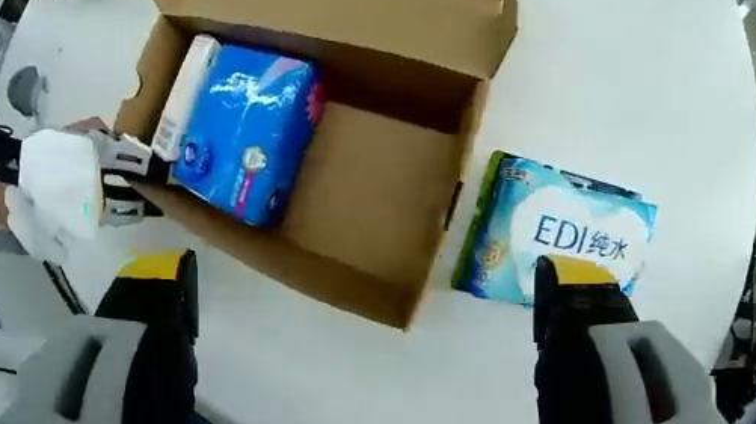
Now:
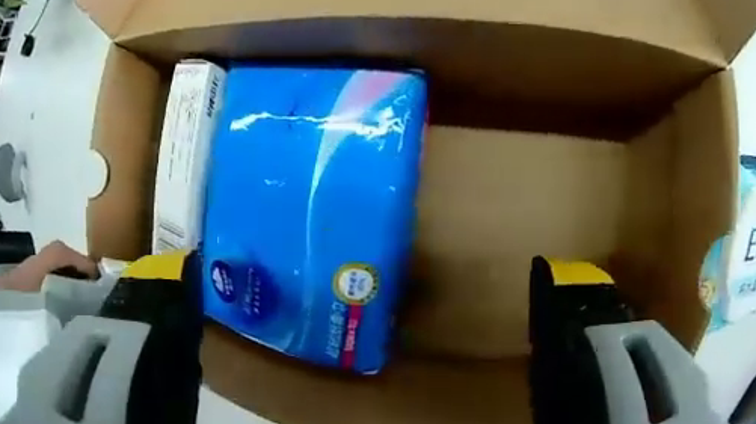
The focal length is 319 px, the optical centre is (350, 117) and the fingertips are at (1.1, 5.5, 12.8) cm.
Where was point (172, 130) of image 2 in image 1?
[185, 71]
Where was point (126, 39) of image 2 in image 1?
[170, 14]
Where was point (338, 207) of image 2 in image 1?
[253, 121]
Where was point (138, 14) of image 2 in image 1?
[179, 1]
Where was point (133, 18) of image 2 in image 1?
[176, 3]
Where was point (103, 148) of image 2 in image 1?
[142, 71]
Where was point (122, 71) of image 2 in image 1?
[162, 31]
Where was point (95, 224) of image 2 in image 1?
[123, 114]
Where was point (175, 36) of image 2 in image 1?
[199, 20]
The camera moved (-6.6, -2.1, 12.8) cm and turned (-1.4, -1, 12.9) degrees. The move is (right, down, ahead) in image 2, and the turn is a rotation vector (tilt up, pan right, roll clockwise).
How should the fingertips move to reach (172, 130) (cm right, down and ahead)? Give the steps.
Match in image 1: (185, 71)
Lens distortion: too large to triangulate
Depth by eye ≈ 14.5 cm
Right of the camera ≈ -9.1 cm
Down from the camera ≈ 0.7 cm
From the fingertips = (right, down, depth) - fingertips = (-9.1, 0.7, 14.5) - (1.1, 5.5, 12.8) = (-10.2, -4.8, 1.7) cm
Would the fingertips close on that exact spot? no
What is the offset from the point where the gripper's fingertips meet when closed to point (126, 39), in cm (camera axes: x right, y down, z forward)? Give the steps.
Match in image 1: (170, 14)
Lens distortion: too large to triangulate
Depth by eye ≈ 14.2 cm
Right of the camera ≈ -12.5 cm
Down from the camera ≈ -4.3 cm
From the fingertips = (right, down, depth) - fingertips = (-12.5, -4.3, 14.2) - (1.1, 5.5, 12.8) = (-13.6, -9.8, 1.4) cm
Would the fingertips close on that exact spot? no
